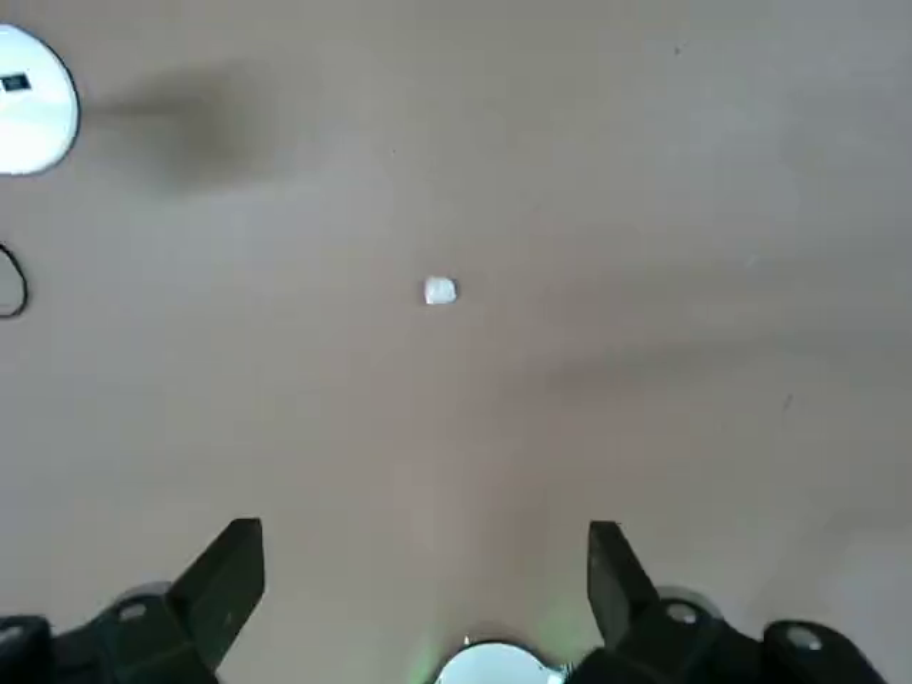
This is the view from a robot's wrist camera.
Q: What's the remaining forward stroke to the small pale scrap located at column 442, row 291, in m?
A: about 0.441 metres
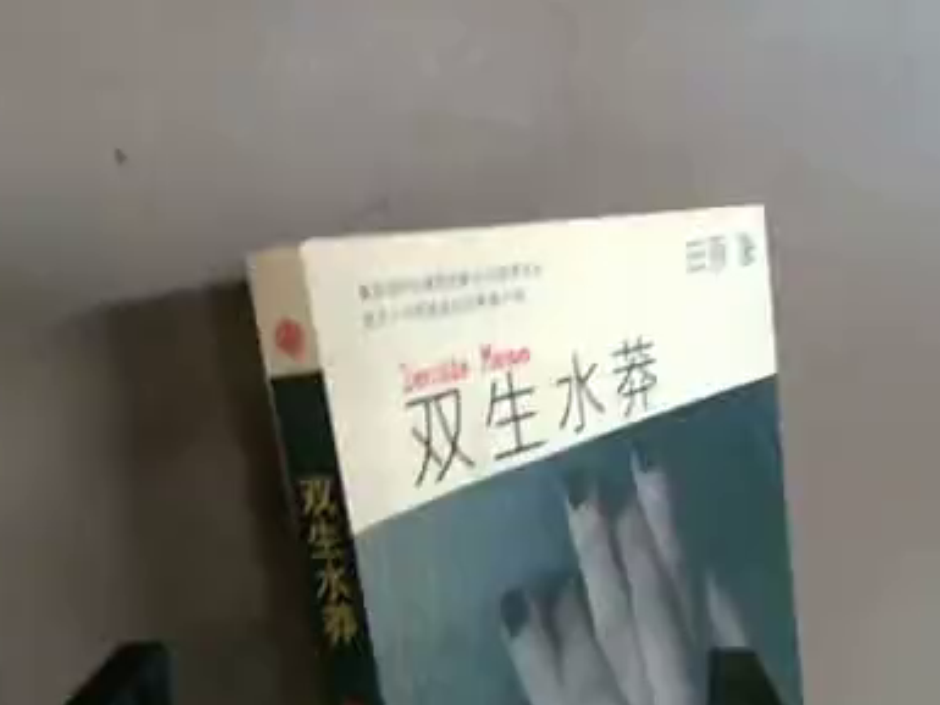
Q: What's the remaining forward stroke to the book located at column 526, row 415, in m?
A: about 0.047 metres
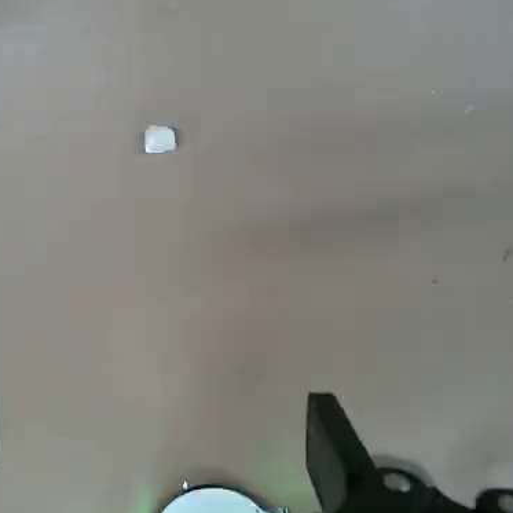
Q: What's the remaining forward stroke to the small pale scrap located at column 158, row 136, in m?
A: about 0.411 metres
